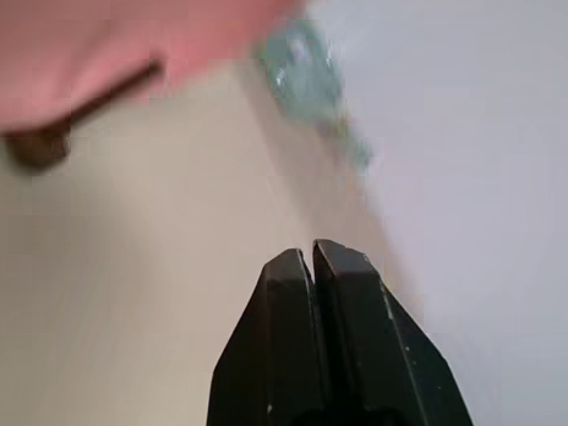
* **pixel (339, 265) camera depth:** 7.9 cm
* **pixel (344, 260) camera depth:** 8.2 cm
* **pixel (348, 375) camera depth:** 6.1 cm
* **pixel (218, 376) camera depth:** 6.5 cm
* **pixel (446, 382) camera depth:** 6.4 cm
* **pixel (299, 344) camera depth:** 6.5 cm
* **pixel (278, 116) camera distance:** 51.0 cm
